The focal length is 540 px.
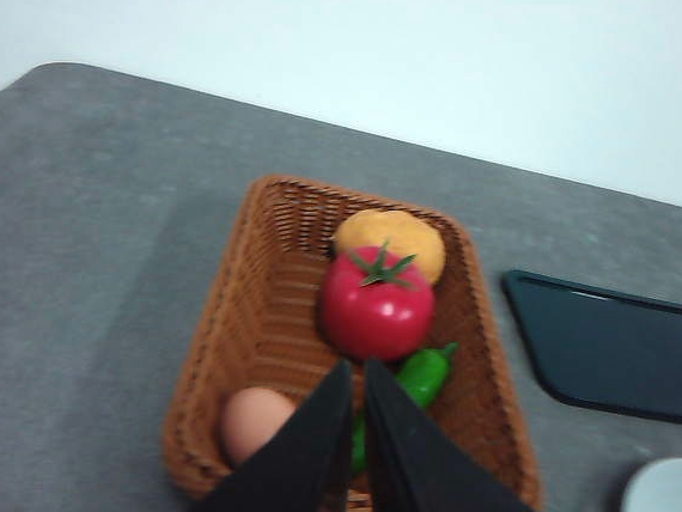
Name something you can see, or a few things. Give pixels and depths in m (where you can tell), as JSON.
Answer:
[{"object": "dark tray", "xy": [619, 347], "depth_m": 0.507}, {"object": "egg", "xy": [255, 422], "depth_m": 0.292}, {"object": "green pepper", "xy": [420, 377], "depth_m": 0.355}, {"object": "orange fruit", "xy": [390, 242]}, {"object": "red tomato", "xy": [377, 303], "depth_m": 0.355}, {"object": "brown wicker basket", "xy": [265, 303], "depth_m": 0.414}]

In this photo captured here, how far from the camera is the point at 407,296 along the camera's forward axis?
360 millimetres

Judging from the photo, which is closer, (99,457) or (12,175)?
(99,457)

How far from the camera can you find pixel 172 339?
38.5cm

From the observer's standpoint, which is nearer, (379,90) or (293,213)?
(293,213)

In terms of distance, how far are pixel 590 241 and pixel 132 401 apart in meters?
0.566

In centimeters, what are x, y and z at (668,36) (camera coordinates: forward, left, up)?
(69.3, -42.7, 28.7)

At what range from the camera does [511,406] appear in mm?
327

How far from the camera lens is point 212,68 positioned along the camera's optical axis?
70.7 centimetres

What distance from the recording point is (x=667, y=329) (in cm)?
55.5

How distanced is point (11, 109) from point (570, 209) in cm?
67.8

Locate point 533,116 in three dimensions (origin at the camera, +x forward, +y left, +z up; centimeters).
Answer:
(76.0, -27.2, 19.8)

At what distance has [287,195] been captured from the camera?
0.473 m

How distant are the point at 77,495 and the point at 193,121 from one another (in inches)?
18.31

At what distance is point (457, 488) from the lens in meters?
0.073

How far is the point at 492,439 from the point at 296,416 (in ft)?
0.846

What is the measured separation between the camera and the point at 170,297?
0.416 meters

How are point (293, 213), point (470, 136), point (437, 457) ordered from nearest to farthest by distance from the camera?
1. point (437, 457)
2. point (293, 213)
3. point (470, 136)
